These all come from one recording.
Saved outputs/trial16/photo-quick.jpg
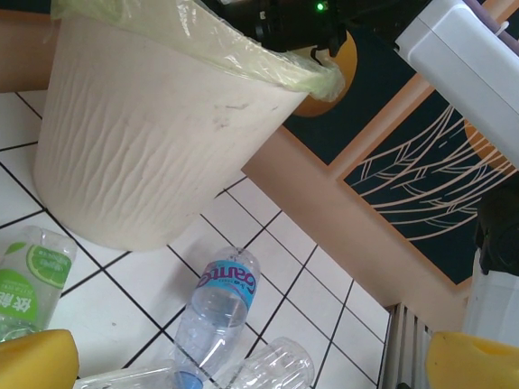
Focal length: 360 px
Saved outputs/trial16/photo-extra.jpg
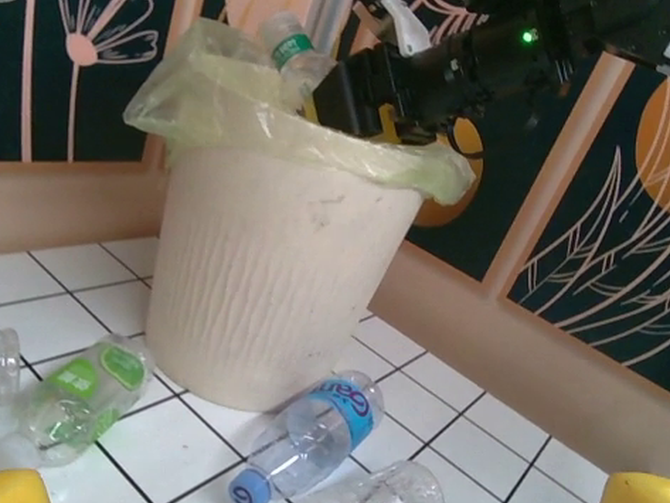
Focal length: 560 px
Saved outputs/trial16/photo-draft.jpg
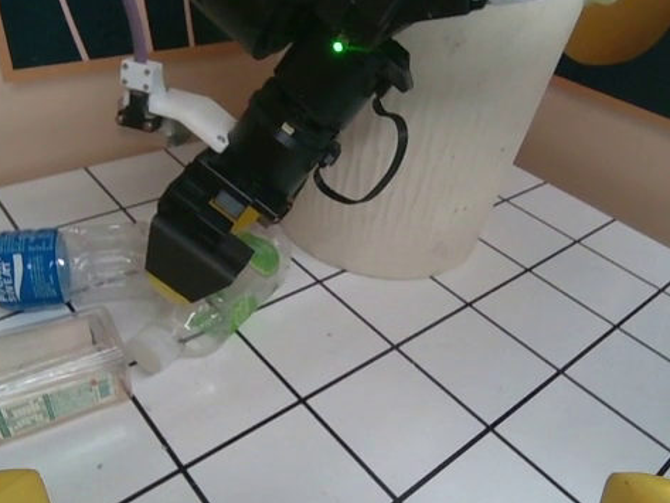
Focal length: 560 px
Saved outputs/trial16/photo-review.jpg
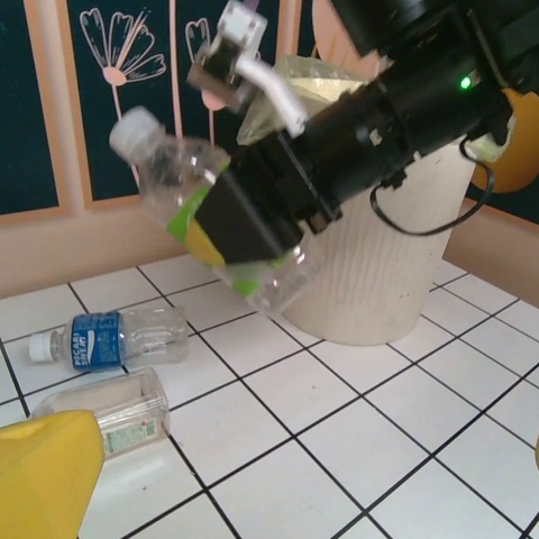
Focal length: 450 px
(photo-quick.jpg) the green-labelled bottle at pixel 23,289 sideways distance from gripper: left by 19.0 centimetres
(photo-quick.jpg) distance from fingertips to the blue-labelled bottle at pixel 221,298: 31.7 centimetres
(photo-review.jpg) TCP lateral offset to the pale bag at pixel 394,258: right by 8.7 centimetres
